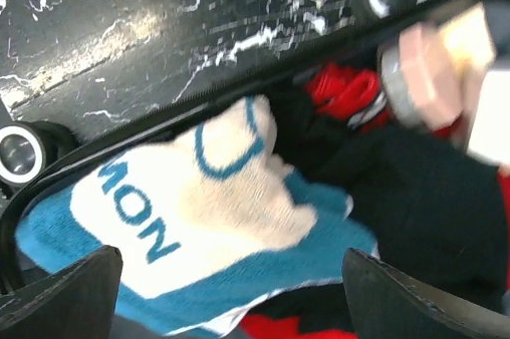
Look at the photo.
Input: Can u tell how long the red garment near (x=345, y=93) is
Output: Looks like 5.3 centimeters.
Input: open gripper how much for the red garment near (x=345, y=93)?
Output: Somewhere near 3.3 centimeters.
Input: Let me know the depth of the red garment near (x=345, y=93).
Output: It's 25.8 centimeters away.
